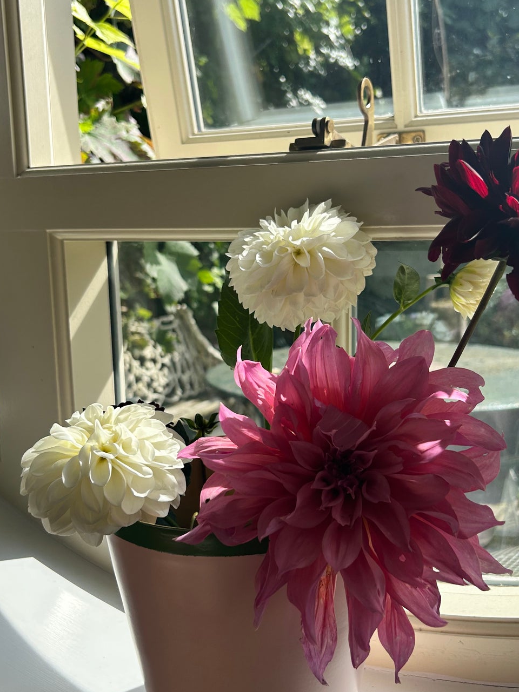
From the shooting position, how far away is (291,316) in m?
0.59

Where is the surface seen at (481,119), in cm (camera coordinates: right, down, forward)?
(27, -27, 90)

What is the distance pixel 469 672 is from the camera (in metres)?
0.80

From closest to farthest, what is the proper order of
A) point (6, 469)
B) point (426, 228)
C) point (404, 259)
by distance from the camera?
point (426, 228) < point (404, 259) < point (6, 469)

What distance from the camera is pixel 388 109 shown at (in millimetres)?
1013

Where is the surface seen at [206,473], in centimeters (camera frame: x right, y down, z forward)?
(-5, 11, 65)

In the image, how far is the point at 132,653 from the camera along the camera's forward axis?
894mm

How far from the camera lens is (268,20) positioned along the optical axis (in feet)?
3.64

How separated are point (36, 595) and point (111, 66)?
0.97 metres

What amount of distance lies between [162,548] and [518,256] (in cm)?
34

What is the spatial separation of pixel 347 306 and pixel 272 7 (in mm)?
677

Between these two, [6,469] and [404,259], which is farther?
[6,469]

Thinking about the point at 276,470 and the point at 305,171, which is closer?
the point at 276,470

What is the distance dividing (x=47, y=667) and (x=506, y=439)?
0.60 m

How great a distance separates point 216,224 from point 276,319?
0.90ft

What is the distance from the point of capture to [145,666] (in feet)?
2.16

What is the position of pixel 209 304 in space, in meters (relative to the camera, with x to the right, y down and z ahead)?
(-0.11, -0.09, 1.70)

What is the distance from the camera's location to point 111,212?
2.96 ft

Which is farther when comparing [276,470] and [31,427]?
[31,427]

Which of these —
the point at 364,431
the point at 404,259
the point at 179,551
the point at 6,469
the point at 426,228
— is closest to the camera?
the point at 364,431

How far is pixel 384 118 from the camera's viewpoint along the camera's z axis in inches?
39.5

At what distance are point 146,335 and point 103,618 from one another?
32.8 inches

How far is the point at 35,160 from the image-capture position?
0.98m
